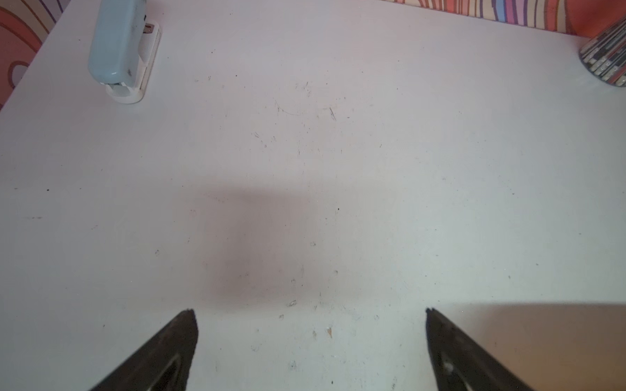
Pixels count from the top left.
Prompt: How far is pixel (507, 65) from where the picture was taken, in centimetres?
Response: Pixel (507, 65) sits about 33.1 centimetres away.

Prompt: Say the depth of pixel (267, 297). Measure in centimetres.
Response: Its depth is about 18.4 centimetres.

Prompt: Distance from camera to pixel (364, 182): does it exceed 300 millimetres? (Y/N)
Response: N.

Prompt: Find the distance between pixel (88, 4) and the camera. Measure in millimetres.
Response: 267 millimetres.

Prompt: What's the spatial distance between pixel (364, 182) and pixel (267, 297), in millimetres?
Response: Estimated: 132 millimetres.

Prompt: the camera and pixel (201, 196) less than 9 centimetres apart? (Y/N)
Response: N.

